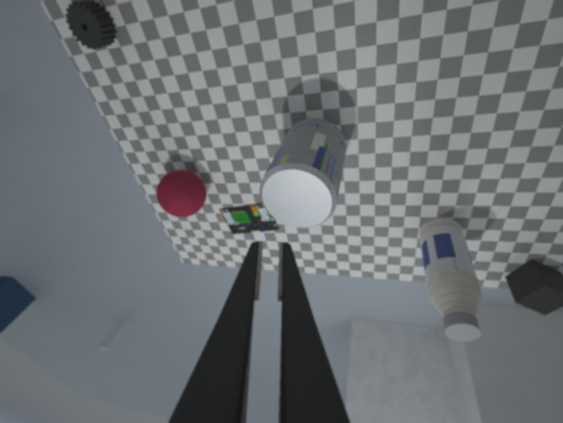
line length the ball at pixel <181, 193> to the gear at pixel <91, 24> - 20.0 cm
camera depth of the cube at pixel <537, 286> - 35.7 cm
the card at pixel <249, 218> observed depth - 46.1 cm
farther from viewpoint the ball at pixel <181, 193> vs the bottle at pixel <450, 278> - the ball
depth at pixel <362, 33> - 27.5 cm
